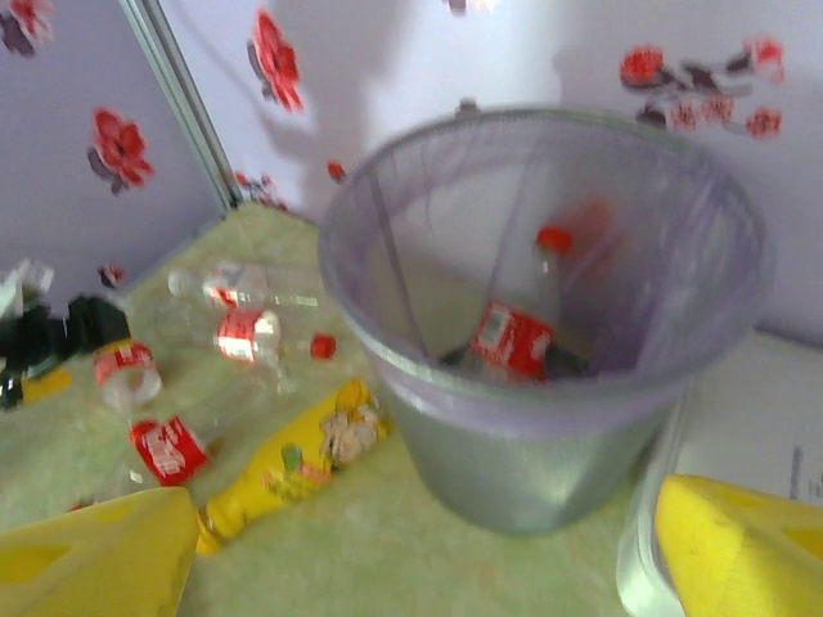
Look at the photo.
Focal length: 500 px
**Question:** Turned upside down, would this picture show the red cap seen at [553, 238] on the gripper's left?
**Answer:** yes

**Question:** To make space for a caption beside the yellow squeeze bottle seen at [329, 436], away from the red cap seen at [553, 238], should the image be padded on the right or left edge?
**Answer:** left

**Question:** If this photo were flipped upside down, would the red cap seen at [553, 238] appear below the yellow squeeze bottle seen at [329, 436]?
**Answer:** yes

**Question:** With image rows numbered from the top starting at zero, is the row number of the red cap seen at [553, 238] larger than that of the yellow squeeze bottle seen at [329, 436]?
**Answer:** no

